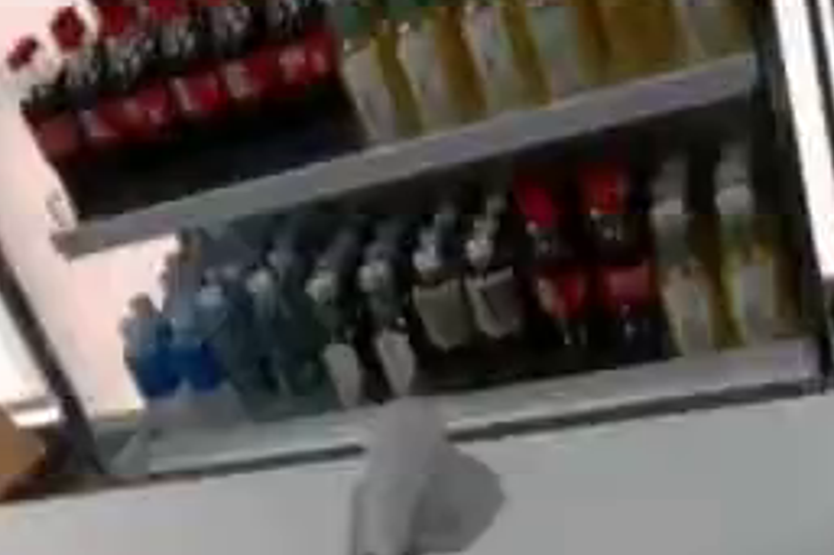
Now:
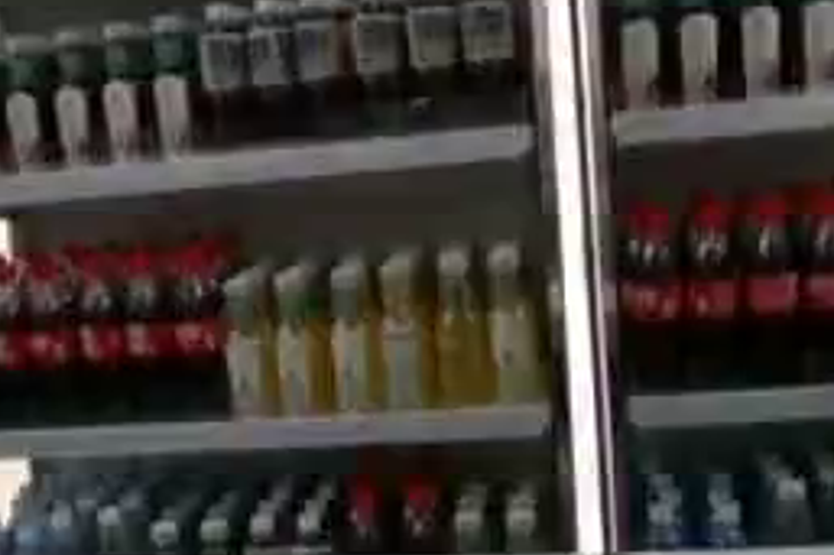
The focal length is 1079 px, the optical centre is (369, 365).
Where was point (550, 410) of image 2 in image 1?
[754, 57]
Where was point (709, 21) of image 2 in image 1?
out of view
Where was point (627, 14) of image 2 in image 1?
out of view
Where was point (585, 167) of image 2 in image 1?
out of view
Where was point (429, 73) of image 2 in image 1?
out of view
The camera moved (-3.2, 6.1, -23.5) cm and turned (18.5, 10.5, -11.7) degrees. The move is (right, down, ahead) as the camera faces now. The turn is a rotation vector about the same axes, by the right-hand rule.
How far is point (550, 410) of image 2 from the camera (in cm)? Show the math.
Same point in image 1: (754, 57)
Lens distortion: small
With the camera's turn undone = (754, 57) rotated by (-18.5, -10.5, 11.7) degrees = (551, 476)
Disparity in y = 476 − 410 = 66 px
Pixels from centre = 476 − 365 = 111 px
Depth = (focal length × move down − pixels from centre × move ahead) / disparity = (1079 × 6.1 − 111 × (-23.5)) / 66 = (6581.9 − (-2608.5)) / 66 = 9190.4 / 66 = 139.2 cm
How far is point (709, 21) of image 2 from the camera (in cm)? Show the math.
Same point in image 1: out of view, so can't triangulate
Estimated depth ≈ 131.3 cm
